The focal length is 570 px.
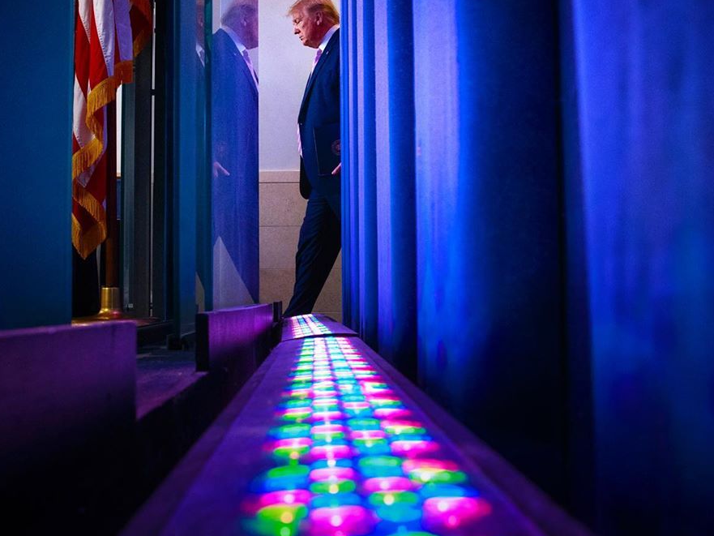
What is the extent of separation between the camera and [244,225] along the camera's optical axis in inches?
106

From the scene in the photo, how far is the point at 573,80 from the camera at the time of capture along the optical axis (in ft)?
1.43

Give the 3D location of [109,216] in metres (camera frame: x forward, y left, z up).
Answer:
(2.61, 1.17, 0.24)

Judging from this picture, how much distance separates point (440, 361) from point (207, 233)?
1.50 meters

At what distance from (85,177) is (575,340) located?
2.45 m

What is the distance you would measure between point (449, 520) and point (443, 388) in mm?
324

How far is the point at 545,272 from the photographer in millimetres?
481

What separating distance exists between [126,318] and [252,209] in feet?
2.82

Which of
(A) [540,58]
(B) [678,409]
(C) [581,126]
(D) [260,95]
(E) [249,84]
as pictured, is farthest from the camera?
(D) [260,95]

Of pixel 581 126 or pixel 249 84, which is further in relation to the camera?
pixel 249 84

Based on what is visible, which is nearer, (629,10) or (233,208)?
(629,10)

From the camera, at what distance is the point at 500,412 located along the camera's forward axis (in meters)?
0.49

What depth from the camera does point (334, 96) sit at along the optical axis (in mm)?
3296

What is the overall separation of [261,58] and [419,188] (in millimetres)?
4035

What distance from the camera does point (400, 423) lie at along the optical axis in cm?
43

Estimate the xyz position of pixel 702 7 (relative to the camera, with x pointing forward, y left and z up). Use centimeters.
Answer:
(27, -16, 12)

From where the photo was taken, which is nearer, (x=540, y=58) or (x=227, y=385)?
(x=540, y=58)

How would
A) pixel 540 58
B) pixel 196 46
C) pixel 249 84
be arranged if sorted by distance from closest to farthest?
pixel 540 58, pixel 196 46, pixel 249 84

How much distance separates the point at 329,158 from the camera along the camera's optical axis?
11.0ft

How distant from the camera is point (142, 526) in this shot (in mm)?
252

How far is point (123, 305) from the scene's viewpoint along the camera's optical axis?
119 inches

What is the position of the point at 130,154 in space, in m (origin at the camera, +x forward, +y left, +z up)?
(3.04, 1.24, 0.62)

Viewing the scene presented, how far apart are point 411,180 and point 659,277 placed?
640 millimetres
